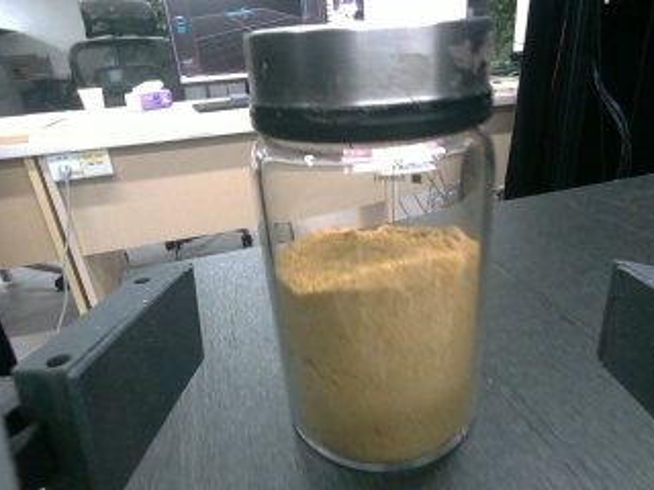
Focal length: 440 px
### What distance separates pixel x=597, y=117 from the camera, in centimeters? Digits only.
130.6

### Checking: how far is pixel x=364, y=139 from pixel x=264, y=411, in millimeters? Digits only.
104

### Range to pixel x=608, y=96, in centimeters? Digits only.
124.9

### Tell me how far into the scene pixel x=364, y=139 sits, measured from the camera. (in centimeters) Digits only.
9.2

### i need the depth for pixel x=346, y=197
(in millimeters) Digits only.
98

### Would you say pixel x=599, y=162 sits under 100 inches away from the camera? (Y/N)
Y

